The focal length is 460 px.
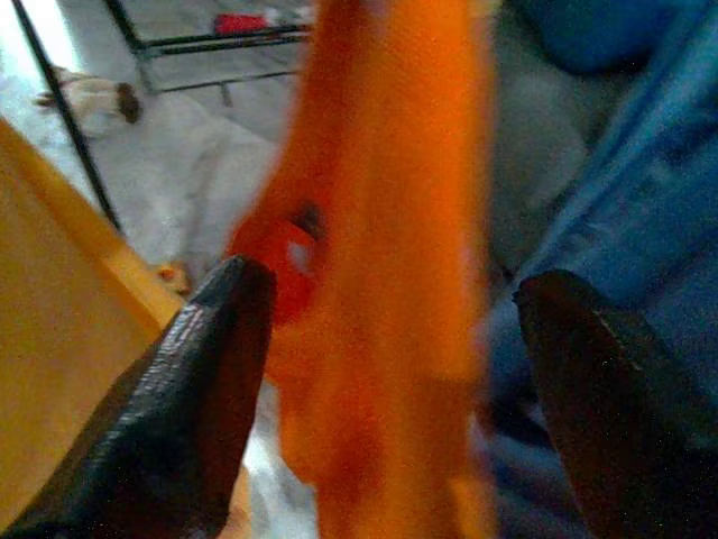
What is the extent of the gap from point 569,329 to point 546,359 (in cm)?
1.1

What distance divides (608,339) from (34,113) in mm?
1254

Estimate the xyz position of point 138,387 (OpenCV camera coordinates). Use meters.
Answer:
(-0.030, 0.017, 0.063)

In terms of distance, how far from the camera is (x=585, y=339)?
2.97 inches

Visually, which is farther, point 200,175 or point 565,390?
point 200,175

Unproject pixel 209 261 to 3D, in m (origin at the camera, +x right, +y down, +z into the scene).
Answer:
(-0.274, -0.001, 0.863)

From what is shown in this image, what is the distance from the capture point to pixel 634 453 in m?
0.064

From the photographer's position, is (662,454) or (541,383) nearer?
(662,454)

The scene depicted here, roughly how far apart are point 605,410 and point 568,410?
1.2cm

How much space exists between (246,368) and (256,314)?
1.0 cm

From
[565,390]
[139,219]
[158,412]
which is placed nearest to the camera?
[158,412]

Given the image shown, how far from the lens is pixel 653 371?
63 millimetres

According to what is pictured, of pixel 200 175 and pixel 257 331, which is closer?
pixel 257 331

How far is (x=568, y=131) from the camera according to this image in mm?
565

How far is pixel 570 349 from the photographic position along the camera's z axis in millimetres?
80

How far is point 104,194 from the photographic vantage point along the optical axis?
26.35 inches

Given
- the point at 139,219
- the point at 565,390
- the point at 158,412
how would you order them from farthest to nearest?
1. the point at 139,219
2. the point at 565,390
3. the point at 158,412

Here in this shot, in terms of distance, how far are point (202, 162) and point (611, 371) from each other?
101.1 centimetres

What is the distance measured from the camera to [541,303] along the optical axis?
91 millimetres

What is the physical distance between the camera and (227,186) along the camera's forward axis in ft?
3.133

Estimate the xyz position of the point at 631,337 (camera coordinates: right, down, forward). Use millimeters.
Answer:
(41, 11, 69)

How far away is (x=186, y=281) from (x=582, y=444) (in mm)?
838

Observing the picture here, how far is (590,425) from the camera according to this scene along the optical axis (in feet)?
0.244
